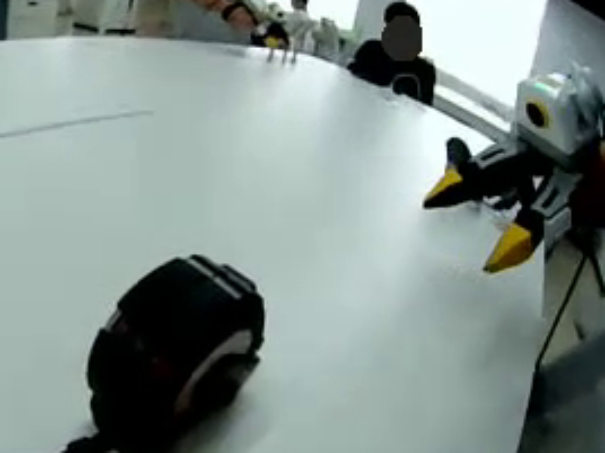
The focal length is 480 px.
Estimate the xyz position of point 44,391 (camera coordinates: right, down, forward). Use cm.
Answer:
(-12.9, 8.4, 20.8)

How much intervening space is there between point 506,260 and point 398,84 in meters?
1.627

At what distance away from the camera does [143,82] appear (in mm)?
817

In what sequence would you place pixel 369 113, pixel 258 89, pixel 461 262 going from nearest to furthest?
1. pixel 461 262
2. pixel 258 89
3. pixel 369 113

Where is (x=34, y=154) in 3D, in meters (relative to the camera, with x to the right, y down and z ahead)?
(-0.268, -0.083, 0.438)

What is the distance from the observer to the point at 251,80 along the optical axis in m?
1.101

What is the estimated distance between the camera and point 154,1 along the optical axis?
1511 millimetres

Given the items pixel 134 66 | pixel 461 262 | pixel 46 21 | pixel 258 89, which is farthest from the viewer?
pixel 46 21

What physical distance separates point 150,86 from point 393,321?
61.5 centimetres

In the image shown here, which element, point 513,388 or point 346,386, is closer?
point 346,386

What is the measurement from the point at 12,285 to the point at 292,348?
0.191m

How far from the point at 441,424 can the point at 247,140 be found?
47.0 cm

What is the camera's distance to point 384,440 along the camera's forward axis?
274mm

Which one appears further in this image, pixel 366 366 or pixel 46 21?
pixel 46 21

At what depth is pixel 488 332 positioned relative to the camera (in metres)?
0.447

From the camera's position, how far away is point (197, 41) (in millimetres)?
1569

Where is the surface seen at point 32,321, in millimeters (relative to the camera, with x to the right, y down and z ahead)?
(-158, 54, 246)

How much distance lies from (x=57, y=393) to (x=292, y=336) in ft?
0.538

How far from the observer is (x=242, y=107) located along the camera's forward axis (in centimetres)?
83.6

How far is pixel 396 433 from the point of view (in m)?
0.282

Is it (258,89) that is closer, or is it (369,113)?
(258,89)

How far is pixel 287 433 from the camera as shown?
250 mm

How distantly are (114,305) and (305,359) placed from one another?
131 mm
